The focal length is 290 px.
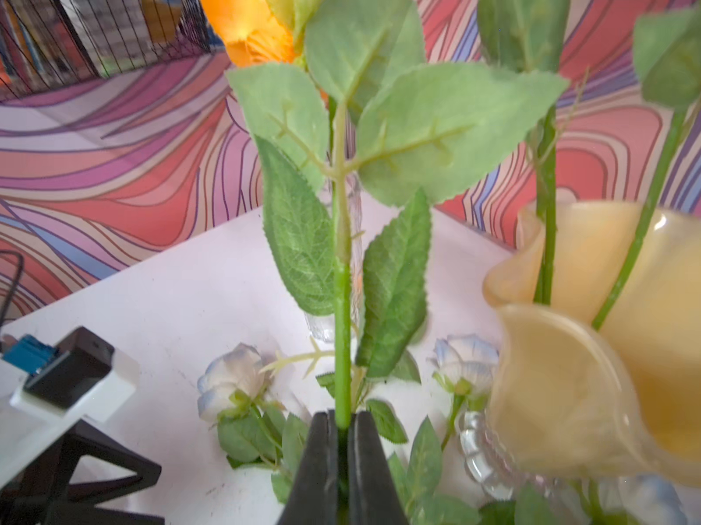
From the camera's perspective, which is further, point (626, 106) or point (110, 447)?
point (626, 106)

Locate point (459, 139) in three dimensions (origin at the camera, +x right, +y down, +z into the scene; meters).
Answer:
(0.029, -0.030, 0.078)

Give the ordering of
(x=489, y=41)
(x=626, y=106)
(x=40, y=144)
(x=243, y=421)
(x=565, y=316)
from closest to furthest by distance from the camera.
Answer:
(x=565, y=316)
(x=489, y=41)
(x=243, y=421)
(x=626, y=106)
(x=40, y=144)

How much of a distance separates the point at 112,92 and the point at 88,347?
1.354ft

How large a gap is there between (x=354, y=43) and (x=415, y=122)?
26 mm

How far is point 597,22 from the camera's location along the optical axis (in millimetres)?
328

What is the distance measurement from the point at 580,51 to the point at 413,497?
0.48 metres

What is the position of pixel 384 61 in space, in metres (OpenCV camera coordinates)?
(0.009, -0.052, 0.082)

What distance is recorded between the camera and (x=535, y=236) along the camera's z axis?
6.52 inches

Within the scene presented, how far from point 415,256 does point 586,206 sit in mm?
152

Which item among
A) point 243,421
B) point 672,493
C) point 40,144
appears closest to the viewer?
point 672,493

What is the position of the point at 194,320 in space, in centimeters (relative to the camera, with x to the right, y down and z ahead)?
(-22.1, 7.7, 41.6)

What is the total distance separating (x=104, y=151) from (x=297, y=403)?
452 millimetres

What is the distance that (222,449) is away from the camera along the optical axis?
0.972ft

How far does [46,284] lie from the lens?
47.7cm

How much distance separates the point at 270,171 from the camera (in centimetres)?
8.8

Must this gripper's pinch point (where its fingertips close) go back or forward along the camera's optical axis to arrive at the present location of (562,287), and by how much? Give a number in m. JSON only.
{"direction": "forward", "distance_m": 0.102}

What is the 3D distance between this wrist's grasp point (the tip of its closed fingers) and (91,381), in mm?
172

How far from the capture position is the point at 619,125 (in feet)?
1.14

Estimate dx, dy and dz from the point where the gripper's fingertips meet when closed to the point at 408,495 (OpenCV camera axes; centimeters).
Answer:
(4.8, 13.0, 14.9)

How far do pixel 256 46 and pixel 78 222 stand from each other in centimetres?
55.0

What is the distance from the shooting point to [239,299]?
1.436 ft

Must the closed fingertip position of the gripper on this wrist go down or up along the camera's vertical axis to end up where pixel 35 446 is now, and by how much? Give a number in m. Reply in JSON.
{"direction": "down", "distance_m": 0.046}

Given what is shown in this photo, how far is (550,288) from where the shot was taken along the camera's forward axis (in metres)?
0.19

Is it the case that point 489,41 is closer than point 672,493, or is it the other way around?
point 489,41

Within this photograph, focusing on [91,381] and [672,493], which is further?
[672,493]

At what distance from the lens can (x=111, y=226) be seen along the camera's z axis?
1.629ft
